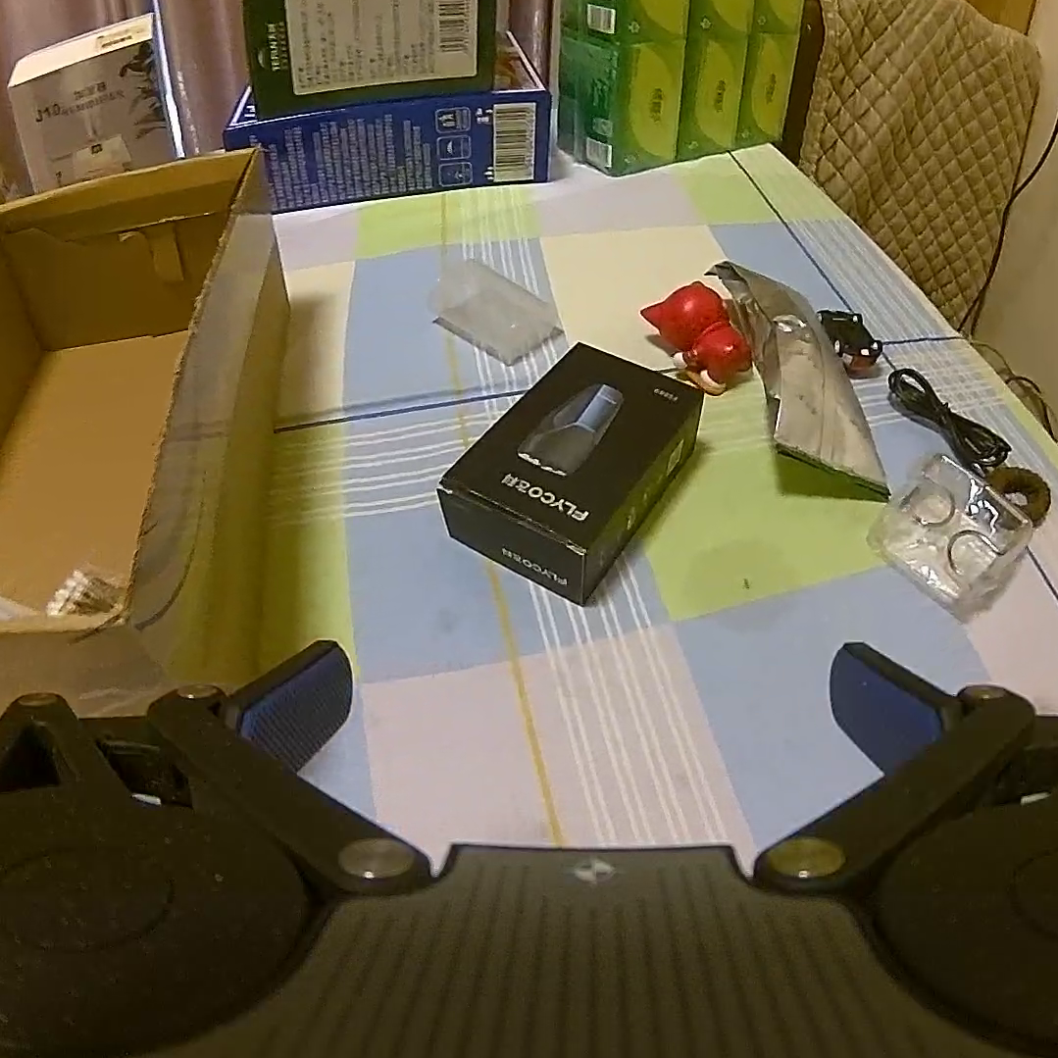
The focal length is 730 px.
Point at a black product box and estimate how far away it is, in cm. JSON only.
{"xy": [554, 489], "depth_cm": 33.3}
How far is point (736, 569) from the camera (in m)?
0.363
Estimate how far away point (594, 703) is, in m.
0.309
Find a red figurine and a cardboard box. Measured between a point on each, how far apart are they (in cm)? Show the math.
Red figurine: pixel (690, 321), depth ≈ 44.9 cm
Cardboard box: pixel (385, 148), depth ≈ 56.4 cm
Offset across the image ≈ 29.8 cm
Depth offset = 56.4 - 44.9 = 11.5 cm
Straight-line distance = √(offset across the image² + depth offset²) = √(29.8² + 11.5²) = 31.9 cm
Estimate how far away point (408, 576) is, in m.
0.348
